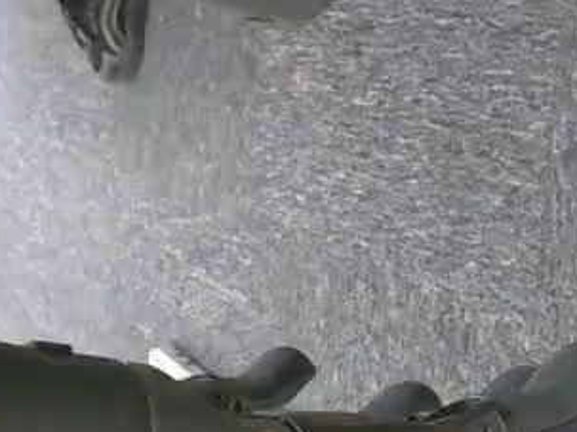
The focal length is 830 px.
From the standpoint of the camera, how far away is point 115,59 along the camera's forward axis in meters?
1.568

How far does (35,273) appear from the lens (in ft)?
7.032

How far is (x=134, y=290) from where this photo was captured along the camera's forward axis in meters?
1.622

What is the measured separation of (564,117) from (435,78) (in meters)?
0.177

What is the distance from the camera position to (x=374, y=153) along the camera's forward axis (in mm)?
976

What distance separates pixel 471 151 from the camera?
2.771 ft

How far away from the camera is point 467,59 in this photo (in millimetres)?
837

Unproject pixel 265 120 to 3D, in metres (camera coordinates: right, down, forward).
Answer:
(-0.027, -0.128, 1.168)

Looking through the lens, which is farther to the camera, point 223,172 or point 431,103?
point 223,172

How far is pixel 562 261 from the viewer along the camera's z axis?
2.474 feet

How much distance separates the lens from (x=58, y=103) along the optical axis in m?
1.852

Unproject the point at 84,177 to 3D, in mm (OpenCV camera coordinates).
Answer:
(-412, -73, 1778)

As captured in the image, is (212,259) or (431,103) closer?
(431,103)

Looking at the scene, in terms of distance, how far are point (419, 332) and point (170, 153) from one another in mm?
645

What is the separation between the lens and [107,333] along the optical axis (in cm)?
178.0

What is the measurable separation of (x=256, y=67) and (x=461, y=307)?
48.1cm

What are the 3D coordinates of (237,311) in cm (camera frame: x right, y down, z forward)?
(-7.7, 15.1, 129.8)

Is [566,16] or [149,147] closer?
[566,16]

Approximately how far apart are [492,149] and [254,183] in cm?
46.8

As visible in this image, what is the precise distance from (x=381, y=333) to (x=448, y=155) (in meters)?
0.250

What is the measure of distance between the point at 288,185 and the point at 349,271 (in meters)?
0.165
